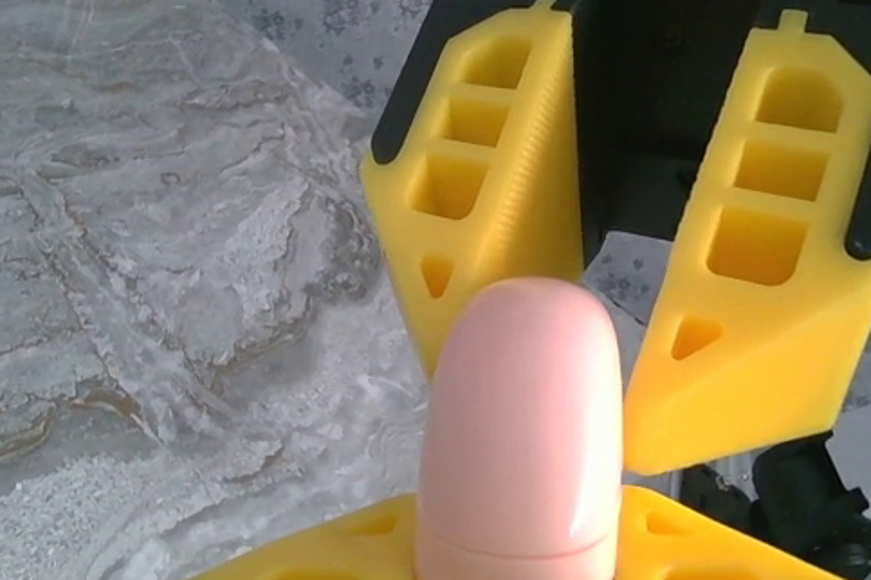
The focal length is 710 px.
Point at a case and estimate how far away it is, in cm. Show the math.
Pixel: (520, 467)
Edge pixels: (417, 489), (621, 489)
Size in pixels = 621 − 417 = 204 px
Real size ≈ 1.9 cm
Distance from the camera = focal length × real size ÷ size in pixels = 710 × 1.9 ÷ 204 = 6.6 cm
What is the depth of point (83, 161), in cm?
44.4
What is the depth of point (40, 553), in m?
0.296
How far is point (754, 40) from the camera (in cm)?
9.9
